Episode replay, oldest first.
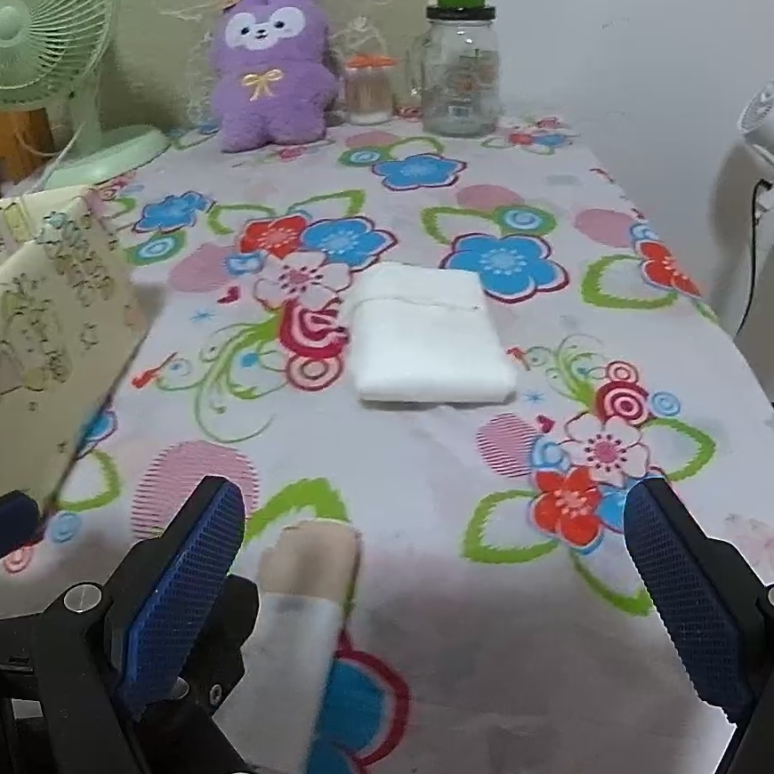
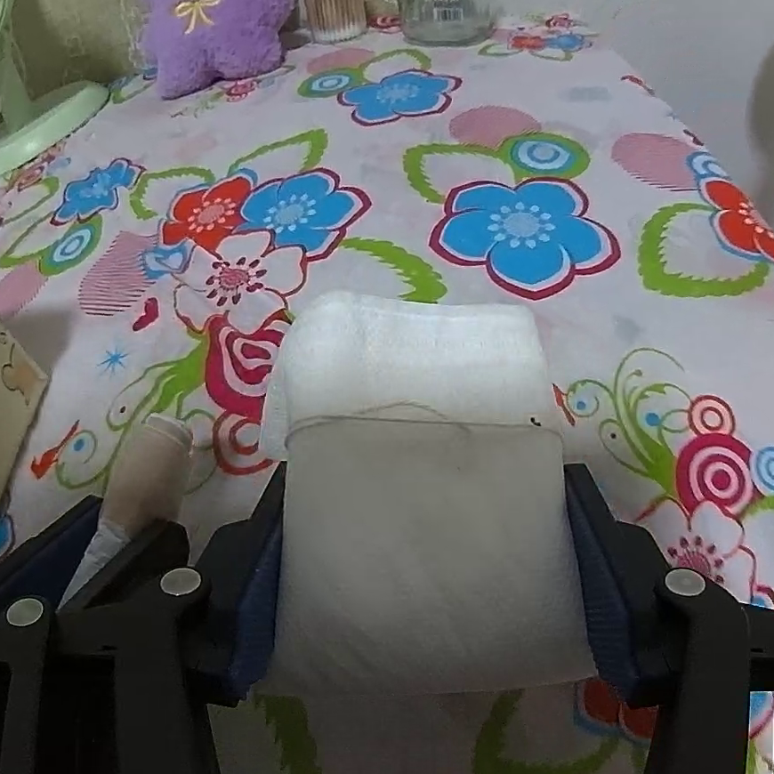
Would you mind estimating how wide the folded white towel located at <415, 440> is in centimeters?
approx. 6 cm

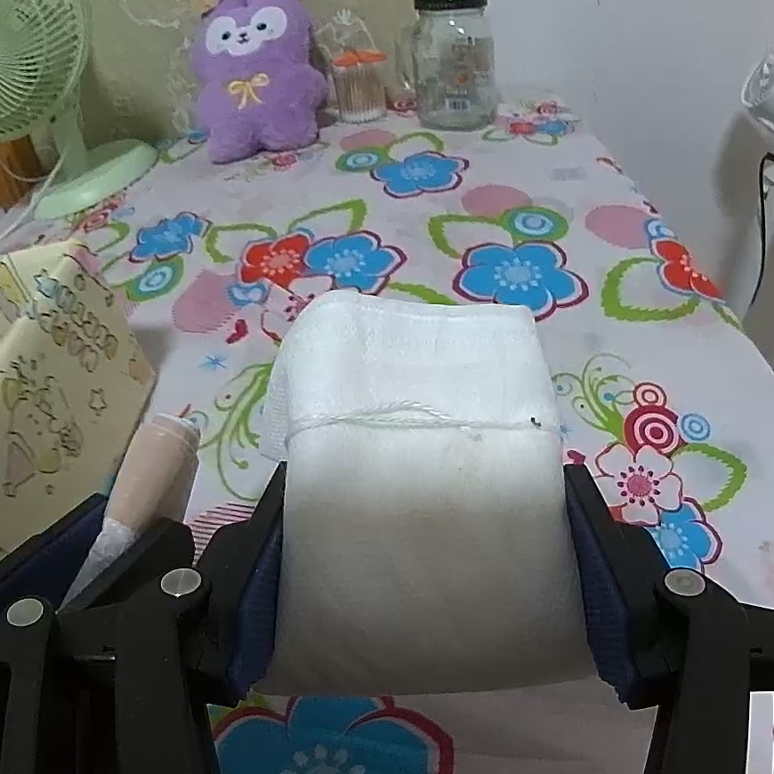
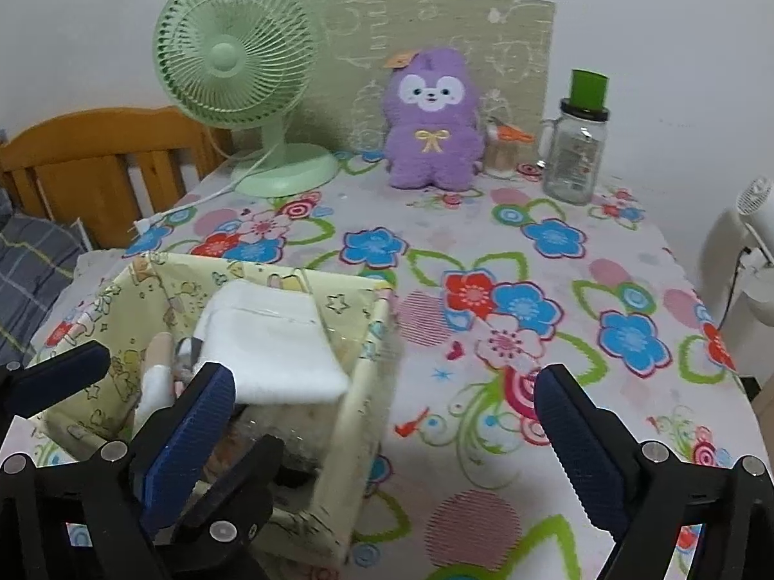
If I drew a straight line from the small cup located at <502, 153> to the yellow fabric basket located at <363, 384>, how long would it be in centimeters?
approx. 48 cm

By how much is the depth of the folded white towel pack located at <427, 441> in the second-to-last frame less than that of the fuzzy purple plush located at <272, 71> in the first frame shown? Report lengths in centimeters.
41 cm

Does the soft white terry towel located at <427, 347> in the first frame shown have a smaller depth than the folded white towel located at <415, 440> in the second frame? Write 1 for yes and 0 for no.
0

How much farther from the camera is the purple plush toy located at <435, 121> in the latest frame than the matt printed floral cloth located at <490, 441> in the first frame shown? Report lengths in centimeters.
28 cm

